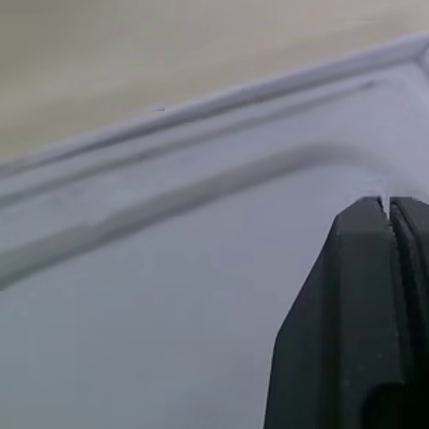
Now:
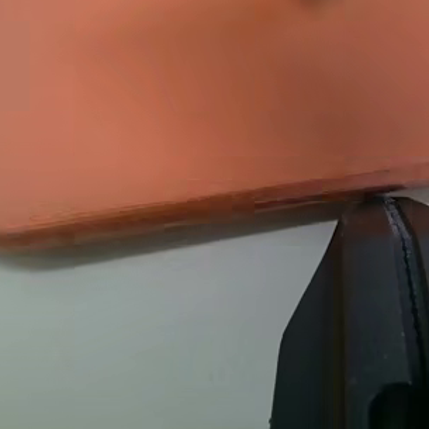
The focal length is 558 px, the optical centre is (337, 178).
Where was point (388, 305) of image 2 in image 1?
on the gripper
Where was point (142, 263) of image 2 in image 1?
out of view
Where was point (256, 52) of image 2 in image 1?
out of view
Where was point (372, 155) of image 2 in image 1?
out of view
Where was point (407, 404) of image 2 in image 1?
on the gripper
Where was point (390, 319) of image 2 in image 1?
on the gripper
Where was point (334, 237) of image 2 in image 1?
on the gripper
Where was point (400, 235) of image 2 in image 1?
on the gripper
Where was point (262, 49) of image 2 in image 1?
out of view
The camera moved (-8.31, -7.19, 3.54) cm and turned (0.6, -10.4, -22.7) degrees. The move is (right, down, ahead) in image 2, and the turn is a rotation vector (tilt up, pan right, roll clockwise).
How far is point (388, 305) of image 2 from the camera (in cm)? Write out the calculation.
In image 1: it moves with the camera, so can't triangulate
Depth by eye ≈ 6.5 cm
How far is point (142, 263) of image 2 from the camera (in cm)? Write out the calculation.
In image 1: out of view, so can't triangulate
Depth by eye ≈ 8.5 cm
